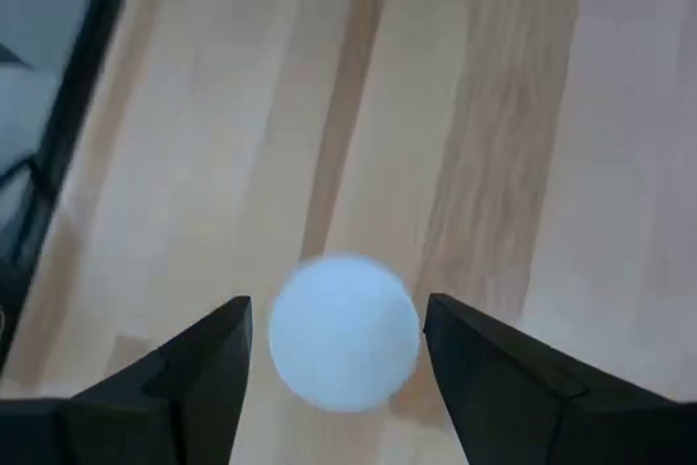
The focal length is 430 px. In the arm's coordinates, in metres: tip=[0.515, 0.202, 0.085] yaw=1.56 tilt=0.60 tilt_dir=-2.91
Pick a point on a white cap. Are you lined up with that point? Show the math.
White cap: pixel (345, 330)
Where the gripper would land, going straight down: (342, 312)
Error right in the image: about 0.001 m
Error up in the image: about -0.004 m
Image right, in the arm's axes = (cos(yaw), sin(yaw)) = (cos(1.56), sin(1.56)) = (0.011, 1.000)
Image up, in the arm's axes = (-sin(yaw), cos(yaw)) = (-1.000, 0.011)
Move = error right * image right + error up * image up = 0.001 * (0.011, 1.000) + (-0.004) * (-1.000, 0.011) = (0.004, 0.001) m
Goal = tip + move = (0.515, 0.202) + (0.004, 0.001) = (0.519, 0.203) m
Distance to move = sqrt(0.004^2 + 0.001^2) = 0.004 m
Lined up (within 0.02 m)? 0.004 < 0.02, so yes
